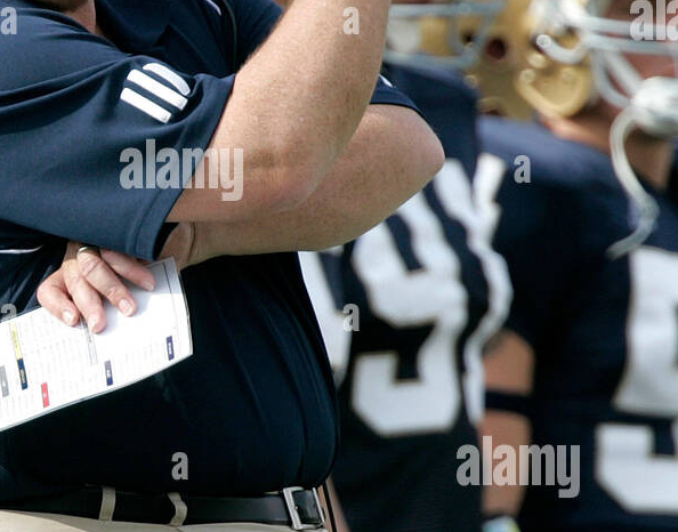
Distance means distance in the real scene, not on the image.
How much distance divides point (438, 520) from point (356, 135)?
2.82 m

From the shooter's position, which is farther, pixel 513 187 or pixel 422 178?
pixel 513 187

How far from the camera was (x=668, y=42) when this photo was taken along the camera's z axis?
8.14 meters

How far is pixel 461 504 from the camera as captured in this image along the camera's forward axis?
704 cm

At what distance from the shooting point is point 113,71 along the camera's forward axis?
392 cm

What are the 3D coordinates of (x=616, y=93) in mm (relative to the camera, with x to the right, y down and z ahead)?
(544, -339, 8063)

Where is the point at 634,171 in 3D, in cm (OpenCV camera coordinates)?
(58, -19, 812)

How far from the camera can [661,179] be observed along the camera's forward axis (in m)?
8.19

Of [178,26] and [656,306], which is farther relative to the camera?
[656,306]

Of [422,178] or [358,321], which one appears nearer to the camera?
[422,178]

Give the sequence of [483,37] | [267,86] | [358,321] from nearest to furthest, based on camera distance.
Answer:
[267,86] → [358,321] → [483,37]

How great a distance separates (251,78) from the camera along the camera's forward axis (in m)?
3.87

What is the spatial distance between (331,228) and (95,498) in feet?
1.20

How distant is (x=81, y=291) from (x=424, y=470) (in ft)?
10.2

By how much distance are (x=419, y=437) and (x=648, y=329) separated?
2.88ft

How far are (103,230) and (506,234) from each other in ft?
12.4

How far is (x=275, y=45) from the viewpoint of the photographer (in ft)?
12.7

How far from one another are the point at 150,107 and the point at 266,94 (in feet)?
0.37

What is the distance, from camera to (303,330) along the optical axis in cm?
439

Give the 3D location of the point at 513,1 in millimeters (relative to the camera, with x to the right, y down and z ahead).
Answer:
(371, -563, 8758)

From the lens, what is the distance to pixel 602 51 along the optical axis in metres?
8.14

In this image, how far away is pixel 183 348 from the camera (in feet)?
12.7

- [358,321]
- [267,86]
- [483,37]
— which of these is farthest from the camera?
[483,37]
